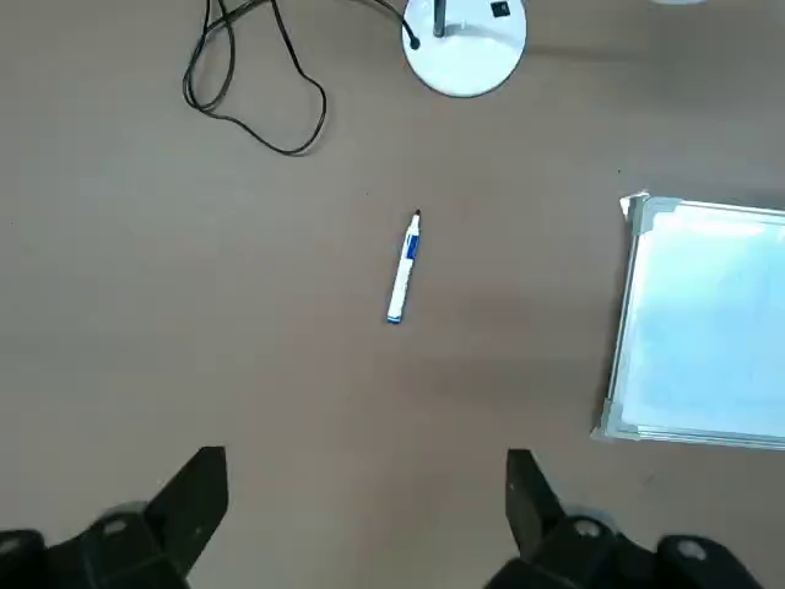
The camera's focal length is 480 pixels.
Gripper needs to face the marker. What's the shift across and up/down, in centimetres? Format: JSON Positive means left and down.
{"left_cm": -1, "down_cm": -4}
How deep is the marker relative to the fingertips, in the gripper's pointing direction, in centimetres? Format: JSON
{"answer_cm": 41}
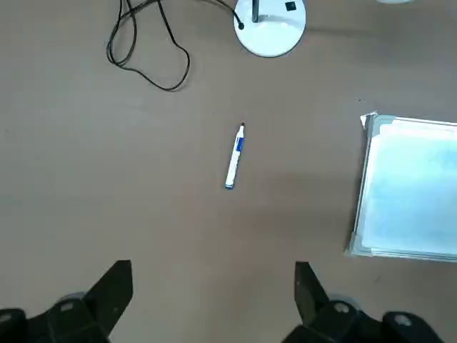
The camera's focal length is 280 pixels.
Gripper needs to face the marker. What's the shift across and up/down, in centimetres? Format: JSON Count left and down as positive.
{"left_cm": -1, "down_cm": -4}
How deep is the marker relative to the fingertips, in the gripper's pointing direction, in centimetres? Format: JSON
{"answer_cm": 41}
